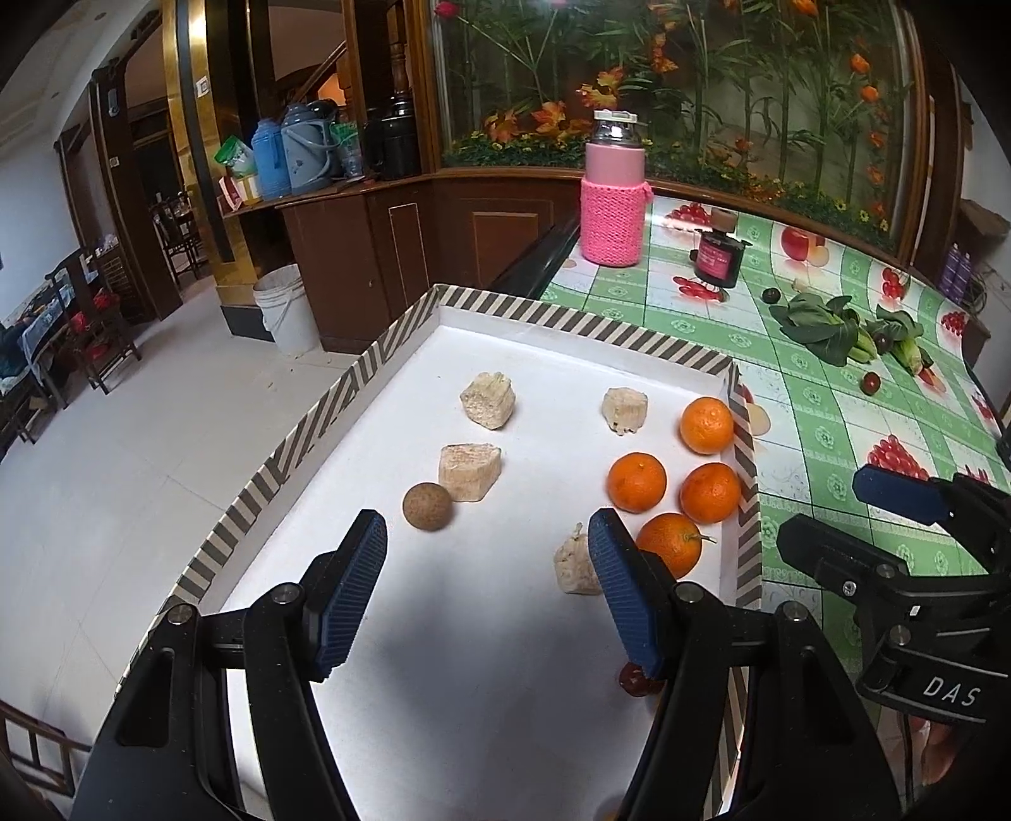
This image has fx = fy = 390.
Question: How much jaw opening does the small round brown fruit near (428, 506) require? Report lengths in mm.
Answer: 24 mm

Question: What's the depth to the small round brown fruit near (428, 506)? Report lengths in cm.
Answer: 16.9 cm

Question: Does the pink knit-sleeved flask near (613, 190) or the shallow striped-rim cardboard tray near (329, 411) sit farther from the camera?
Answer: The pink knit-sleeved flask

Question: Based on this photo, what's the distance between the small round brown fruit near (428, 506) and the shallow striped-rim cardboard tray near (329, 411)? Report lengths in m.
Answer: 0.076 m

